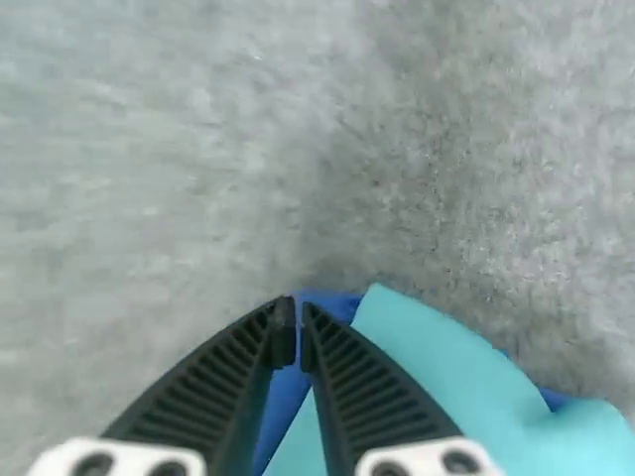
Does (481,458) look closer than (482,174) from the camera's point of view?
Yes

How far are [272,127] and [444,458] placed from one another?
0.398 feet

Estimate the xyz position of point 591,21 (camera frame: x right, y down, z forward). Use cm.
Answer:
(11.0, -8.5, 17.9)

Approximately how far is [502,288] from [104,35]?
0.174 m

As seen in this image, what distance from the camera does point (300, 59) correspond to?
0.162m

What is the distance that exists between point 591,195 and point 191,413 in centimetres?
17.7

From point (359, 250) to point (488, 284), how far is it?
55 mm

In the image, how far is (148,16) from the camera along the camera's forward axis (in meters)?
0.153

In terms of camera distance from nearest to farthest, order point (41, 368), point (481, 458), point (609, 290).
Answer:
point (481, 458) < point (41, 368) < point (609, 290)

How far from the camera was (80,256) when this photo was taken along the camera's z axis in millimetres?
155

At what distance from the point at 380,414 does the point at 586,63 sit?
0.550ft

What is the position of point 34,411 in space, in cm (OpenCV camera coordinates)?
(-9.7, 6.1, 15.6)

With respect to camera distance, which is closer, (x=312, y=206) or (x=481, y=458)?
(x=481, y=458)

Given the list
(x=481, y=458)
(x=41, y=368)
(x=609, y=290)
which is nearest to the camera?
(x=481, y=458)

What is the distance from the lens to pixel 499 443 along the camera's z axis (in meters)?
0.134

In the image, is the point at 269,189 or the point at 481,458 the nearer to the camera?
the point at 481,458

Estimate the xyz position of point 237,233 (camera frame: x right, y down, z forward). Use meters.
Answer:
(-0.028, 0.000, 0.164)

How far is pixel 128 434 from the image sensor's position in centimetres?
8.0

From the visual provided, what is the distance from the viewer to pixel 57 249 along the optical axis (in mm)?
154

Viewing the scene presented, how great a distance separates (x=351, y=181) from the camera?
0.169 meters

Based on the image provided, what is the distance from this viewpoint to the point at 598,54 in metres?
0.180

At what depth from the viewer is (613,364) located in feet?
0.632

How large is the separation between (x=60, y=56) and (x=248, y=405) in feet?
0.427
